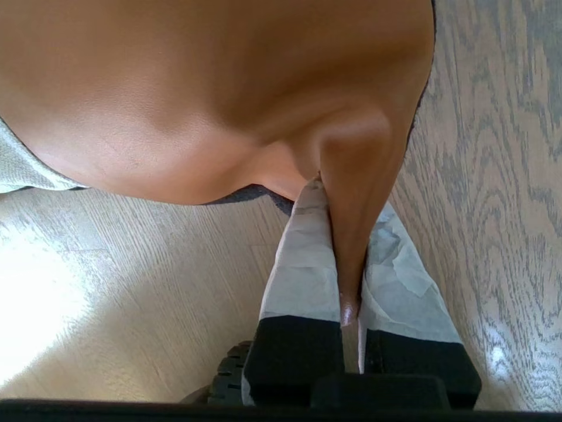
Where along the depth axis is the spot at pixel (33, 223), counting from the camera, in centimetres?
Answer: The camera is separated from the spot at pixel (33, 223) by 61.2 centimetres.
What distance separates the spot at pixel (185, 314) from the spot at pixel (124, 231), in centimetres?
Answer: From the spot at pixel (185, 314) to the spot at pixel (124, 231) it is 14.8 centimetres.
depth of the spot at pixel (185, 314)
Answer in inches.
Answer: Measured from the camera, the spot at pixel (185, 314) is 22.3 inches away.
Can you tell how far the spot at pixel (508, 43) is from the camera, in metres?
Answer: Along the camera's viewing axis, the spot at pixel (508, 43) is 0.256 metres out.
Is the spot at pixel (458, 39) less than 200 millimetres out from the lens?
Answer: Nope
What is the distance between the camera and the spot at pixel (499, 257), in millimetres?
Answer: Seen from the camera, the spot at pixel (499, 257) lies at a depth of 333 millimetres.
